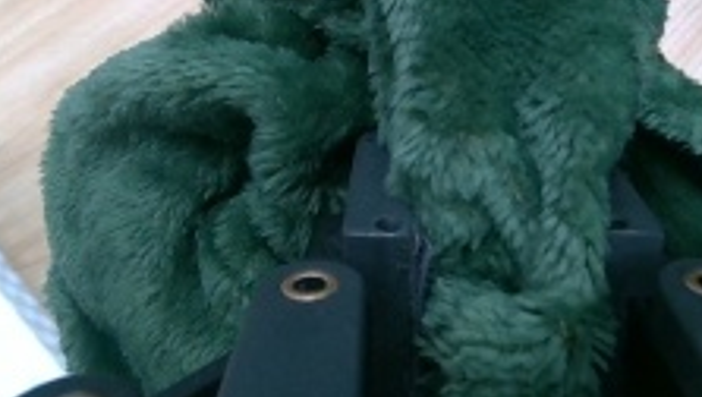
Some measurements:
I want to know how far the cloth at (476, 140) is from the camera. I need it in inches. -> 3.2
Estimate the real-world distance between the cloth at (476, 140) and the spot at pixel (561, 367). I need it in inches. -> 1.1
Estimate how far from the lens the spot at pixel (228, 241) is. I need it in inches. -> 4.1
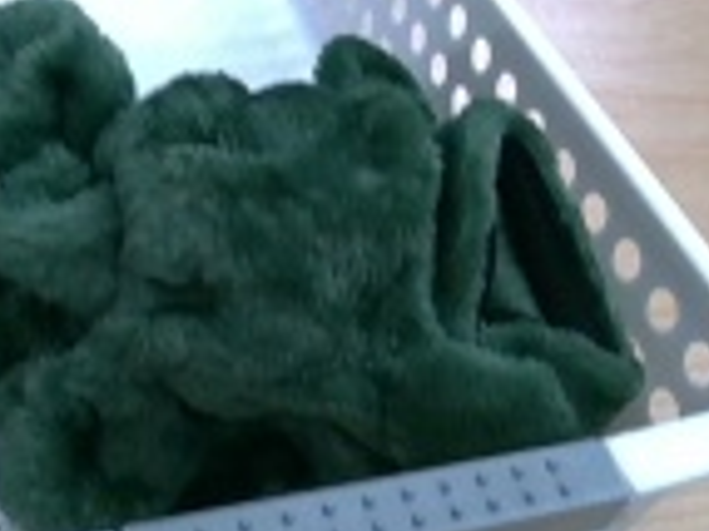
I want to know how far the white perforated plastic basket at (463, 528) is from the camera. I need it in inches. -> 6.3
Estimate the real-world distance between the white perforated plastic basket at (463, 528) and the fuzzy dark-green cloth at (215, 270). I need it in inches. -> 2.2
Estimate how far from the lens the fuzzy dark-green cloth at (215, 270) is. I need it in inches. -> 6.8
